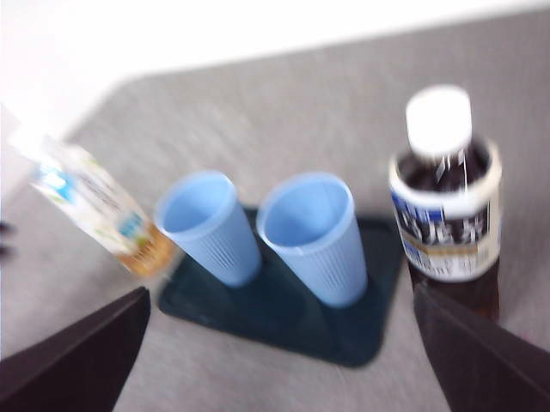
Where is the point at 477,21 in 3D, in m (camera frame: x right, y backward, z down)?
(0.295, -0.586, -0.278)

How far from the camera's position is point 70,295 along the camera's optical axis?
51.4cm

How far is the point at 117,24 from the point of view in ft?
2.712

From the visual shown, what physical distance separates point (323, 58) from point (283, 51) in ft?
0.356

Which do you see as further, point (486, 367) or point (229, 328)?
point (229, 328)

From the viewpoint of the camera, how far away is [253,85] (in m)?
0.711

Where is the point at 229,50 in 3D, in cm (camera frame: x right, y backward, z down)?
(-10.6, -79.5, -31.7)

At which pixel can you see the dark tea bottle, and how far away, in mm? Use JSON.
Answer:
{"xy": [446, 215], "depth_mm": 206}

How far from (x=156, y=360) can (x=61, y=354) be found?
1.149 feet

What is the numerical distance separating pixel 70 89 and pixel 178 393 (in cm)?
92.1

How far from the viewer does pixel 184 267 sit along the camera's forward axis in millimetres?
465

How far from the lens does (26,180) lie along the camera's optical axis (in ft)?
2.617

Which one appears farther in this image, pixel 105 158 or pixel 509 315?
pixel 105 158

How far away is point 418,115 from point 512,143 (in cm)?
28.0

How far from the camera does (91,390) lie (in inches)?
3.63

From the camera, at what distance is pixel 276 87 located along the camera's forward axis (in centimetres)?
67.8

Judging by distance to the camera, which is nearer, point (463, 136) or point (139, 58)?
point (463, 136)

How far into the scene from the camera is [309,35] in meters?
0.715
